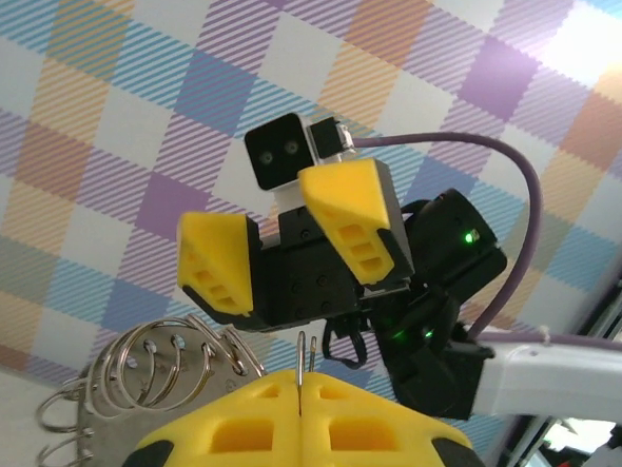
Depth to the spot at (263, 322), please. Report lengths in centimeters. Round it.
22
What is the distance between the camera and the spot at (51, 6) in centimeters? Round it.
51
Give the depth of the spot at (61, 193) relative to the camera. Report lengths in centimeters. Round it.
58
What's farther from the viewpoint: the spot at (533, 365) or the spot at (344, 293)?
spot at (533, 365)
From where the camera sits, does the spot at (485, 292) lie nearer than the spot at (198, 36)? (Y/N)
N.
